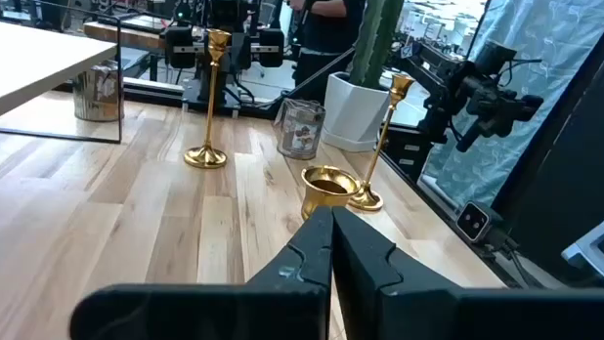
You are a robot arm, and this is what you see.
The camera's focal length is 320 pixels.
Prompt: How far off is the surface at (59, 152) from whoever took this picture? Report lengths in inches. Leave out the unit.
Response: 17.3

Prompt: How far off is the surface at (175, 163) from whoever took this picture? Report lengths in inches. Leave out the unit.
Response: 19.0

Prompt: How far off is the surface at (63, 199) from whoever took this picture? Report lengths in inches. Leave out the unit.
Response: 14.0

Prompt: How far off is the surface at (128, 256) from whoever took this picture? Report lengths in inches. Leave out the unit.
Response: 11.9

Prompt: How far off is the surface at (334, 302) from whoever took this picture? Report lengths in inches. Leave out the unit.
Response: 12.1

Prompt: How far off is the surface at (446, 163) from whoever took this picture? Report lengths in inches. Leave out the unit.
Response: 83.2

